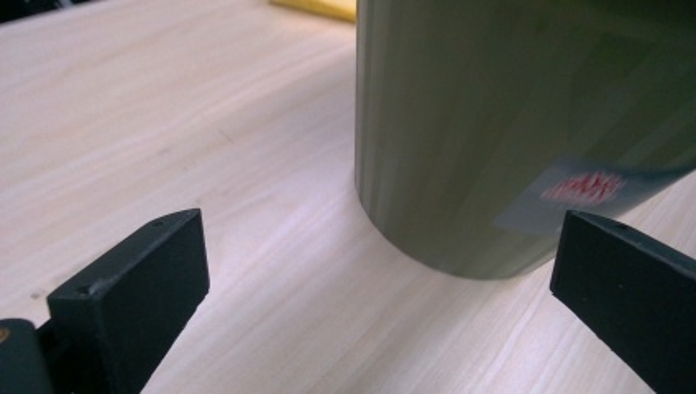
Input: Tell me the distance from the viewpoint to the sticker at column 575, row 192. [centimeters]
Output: 12.7 cm.
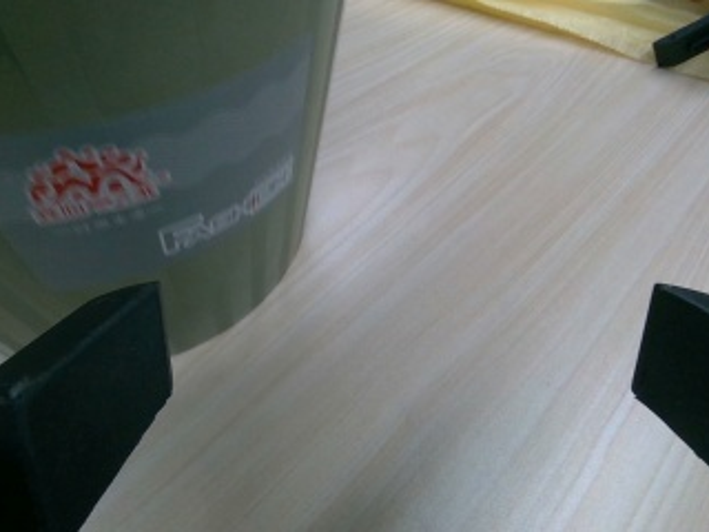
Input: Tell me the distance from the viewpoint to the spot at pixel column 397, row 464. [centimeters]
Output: 18.1 cm.
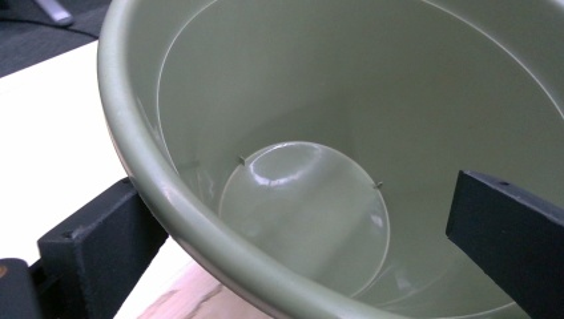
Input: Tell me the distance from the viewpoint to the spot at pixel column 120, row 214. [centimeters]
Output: 6.4 cm.
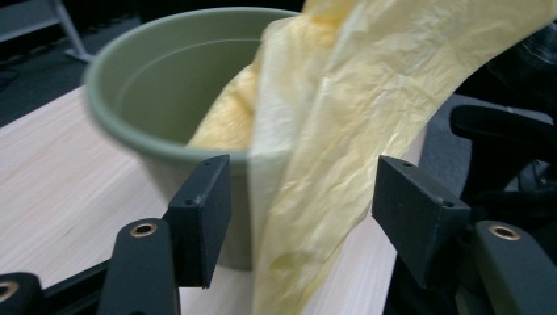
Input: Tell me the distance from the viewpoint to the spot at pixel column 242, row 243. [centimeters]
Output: 25.0 cm.
